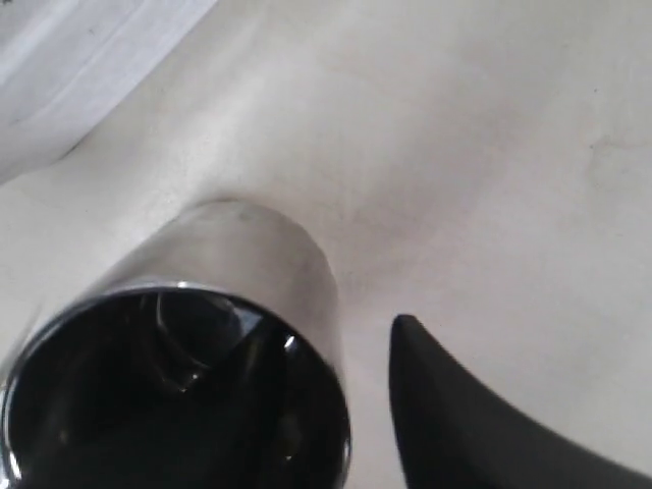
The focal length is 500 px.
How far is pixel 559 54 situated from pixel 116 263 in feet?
0.522

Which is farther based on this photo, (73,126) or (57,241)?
(57,241)

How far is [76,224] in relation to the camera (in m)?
0.171

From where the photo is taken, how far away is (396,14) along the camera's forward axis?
0.156m

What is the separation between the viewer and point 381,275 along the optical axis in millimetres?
176

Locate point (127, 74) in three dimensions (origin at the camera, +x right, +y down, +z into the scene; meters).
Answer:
(-0.057, -0.044, 0.147)

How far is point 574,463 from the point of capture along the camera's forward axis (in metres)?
0.061

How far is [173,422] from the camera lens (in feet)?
0.229

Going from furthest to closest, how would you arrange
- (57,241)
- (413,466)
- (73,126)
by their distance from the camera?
(57,241) > (73,126) > (413,466)

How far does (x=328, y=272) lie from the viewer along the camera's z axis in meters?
0.168

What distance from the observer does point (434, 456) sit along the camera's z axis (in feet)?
0.254

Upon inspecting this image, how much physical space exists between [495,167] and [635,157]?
4.5 cm

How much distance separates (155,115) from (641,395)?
0.654 feet

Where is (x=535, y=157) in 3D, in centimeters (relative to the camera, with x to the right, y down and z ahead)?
(6.9, -2.2, 16.6)

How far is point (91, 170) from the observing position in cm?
16.7

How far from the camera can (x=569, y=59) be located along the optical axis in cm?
15.9

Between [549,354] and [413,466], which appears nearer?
[413,466]

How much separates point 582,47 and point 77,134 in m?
0.158

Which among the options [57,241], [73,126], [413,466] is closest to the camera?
[413,466]

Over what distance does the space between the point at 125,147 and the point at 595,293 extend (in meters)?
0.168

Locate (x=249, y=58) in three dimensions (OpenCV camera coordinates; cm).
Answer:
(-2.4, -5.2, 15.9)

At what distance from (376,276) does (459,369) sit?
0.280ft
